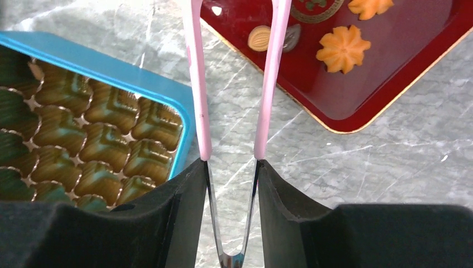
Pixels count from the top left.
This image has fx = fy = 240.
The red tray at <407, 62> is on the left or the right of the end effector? right
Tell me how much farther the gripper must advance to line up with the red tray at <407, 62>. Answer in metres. 0.115 metres
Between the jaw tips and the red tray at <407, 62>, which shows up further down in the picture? the jaw tips
